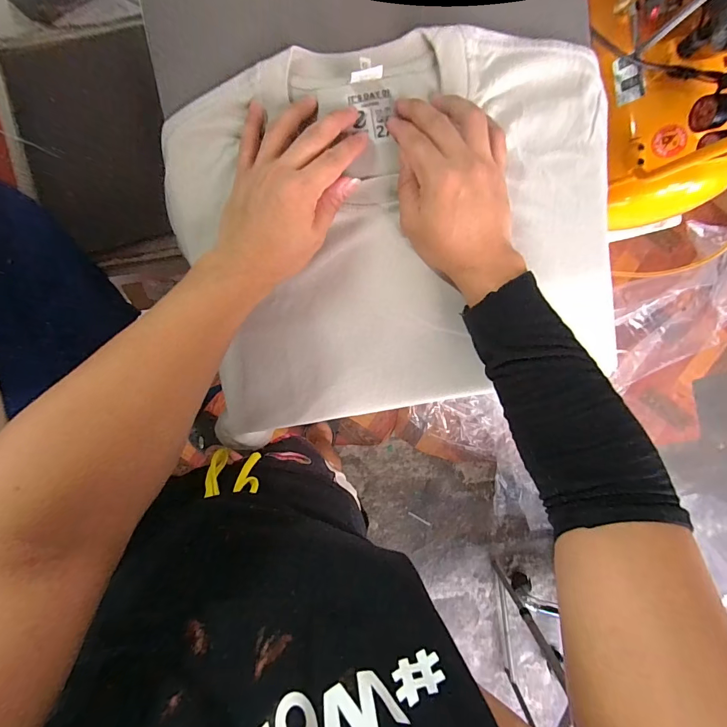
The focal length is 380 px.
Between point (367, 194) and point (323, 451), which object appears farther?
point (323, 451)

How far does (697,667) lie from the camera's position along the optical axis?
0.183m

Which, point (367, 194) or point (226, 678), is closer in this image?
point (226, 678)

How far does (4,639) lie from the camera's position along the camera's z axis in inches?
5.90

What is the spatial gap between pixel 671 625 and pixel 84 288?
1.900 ft

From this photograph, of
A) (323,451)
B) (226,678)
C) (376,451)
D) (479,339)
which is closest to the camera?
(226,678)

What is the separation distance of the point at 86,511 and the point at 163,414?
0.062 meters

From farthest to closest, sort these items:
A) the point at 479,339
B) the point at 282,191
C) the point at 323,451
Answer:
the point at 323,451
the point at 479,339
the point at 282,191

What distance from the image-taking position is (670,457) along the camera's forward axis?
1.454m

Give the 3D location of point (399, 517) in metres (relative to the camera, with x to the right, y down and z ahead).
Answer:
(0.130, 0.559, 1.372)

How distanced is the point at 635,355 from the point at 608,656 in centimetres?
139.7

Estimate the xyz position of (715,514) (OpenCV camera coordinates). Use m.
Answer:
(1.359, 0.583, 1.455)

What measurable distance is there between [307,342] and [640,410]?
1459 millimetres

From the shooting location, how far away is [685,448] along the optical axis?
1.422m

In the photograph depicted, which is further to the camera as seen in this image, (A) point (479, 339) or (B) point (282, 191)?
(A) point (479, 339)

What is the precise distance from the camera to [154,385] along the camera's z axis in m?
0.230

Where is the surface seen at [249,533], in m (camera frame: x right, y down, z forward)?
(-0.106, 0.159, 0.351)

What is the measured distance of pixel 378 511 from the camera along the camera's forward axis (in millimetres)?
1368

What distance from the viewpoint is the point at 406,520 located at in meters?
1.372

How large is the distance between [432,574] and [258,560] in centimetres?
130.9

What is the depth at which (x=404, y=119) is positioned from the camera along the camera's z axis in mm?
311

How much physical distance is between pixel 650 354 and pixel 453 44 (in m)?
1.358

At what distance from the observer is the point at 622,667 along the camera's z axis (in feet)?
0.638
